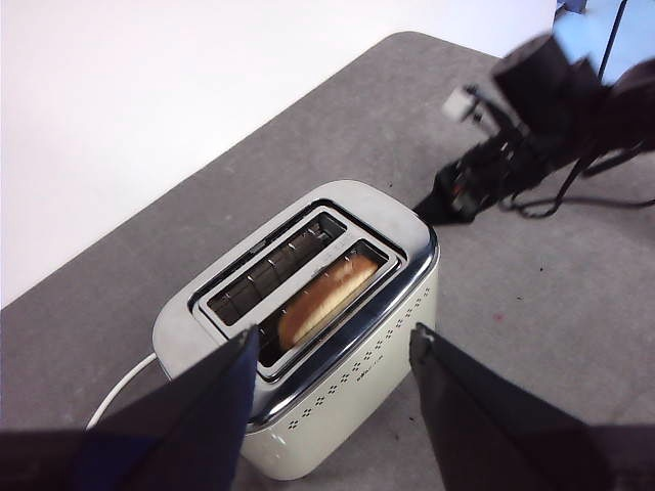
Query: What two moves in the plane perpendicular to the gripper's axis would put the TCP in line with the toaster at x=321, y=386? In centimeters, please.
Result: left by 1.0 cm; down by 15.5 cm
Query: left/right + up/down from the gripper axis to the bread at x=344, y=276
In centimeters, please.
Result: right by 0.8 cm; down by 9.4 cm
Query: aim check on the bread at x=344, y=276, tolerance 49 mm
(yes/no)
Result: no
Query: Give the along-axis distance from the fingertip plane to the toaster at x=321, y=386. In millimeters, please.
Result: 183 mm
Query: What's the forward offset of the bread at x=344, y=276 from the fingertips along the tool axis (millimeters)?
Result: 252 mm
